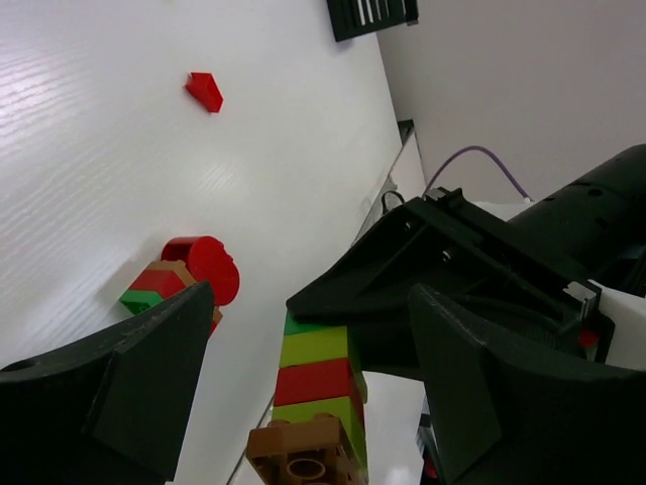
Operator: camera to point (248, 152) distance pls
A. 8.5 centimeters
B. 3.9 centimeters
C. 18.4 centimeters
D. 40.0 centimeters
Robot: D
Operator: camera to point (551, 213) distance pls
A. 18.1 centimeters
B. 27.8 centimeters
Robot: A
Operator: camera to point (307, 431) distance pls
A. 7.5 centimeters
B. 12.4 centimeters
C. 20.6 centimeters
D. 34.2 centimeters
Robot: B
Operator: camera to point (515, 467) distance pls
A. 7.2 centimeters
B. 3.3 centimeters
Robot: A
